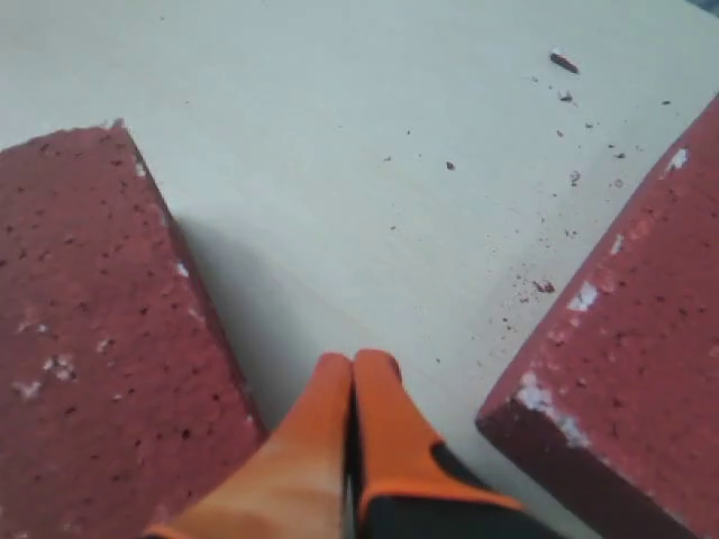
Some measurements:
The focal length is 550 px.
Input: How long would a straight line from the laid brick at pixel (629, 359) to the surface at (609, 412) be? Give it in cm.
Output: 1.3 cm
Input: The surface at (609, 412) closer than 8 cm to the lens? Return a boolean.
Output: false
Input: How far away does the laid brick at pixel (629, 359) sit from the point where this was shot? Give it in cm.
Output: 11.8 cm
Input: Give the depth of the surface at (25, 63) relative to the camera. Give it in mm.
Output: 217 mm
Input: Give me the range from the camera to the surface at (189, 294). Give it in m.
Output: 0.118 m
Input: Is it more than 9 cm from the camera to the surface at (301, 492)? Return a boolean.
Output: false
